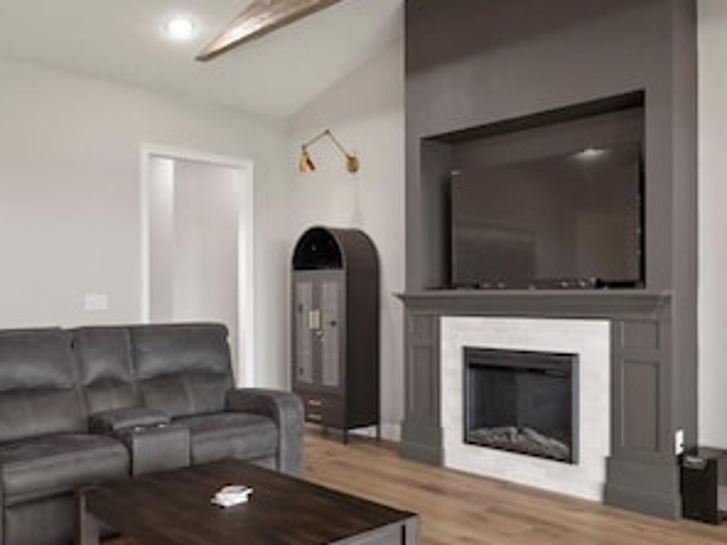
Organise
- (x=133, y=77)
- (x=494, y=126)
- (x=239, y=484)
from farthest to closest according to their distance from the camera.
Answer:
1. (x=133, y=77)
2. (x=494, y=126)
3. (x=239, y=484)

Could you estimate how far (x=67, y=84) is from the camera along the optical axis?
5422mm

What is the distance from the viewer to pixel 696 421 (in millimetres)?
3911

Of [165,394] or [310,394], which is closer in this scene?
[165,394]

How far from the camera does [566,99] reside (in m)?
4.24

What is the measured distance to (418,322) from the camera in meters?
5.07

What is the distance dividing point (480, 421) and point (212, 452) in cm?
189

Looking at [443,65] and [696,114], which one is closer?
[696,114]

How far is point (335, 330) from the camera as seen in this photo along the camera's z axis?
225 inches

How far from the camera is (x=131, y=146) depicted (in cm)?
576

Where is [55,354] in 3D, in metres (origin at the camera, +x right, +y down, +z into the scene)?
(-1.66, 0.45, 3.91)

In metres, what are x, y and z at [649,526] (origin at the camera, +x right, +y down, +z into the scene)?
(1.47, 1.30, 3.56)

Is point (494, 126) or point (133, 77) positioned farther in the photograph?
point (133, 77)

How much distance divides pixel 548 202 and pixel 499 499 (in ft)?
6.00

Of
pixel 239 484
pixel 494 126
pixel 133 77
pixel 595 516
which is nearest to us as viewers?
pixel 239 484

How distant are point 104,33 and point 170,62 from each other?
23.8 inches

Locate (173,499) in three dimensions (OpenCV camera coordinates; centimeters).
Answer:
(-72, 86, 270)

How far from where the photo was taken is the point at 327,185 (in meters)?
6.39

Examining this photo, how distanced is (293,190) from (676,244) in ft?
12.5

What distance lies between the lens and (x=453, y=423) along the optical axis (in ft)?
15.7

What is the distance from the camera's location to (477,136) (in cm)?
501

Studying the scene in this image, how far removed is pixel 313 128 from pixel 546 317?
3131mm

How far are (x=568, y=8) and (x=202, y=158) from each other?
3276mm
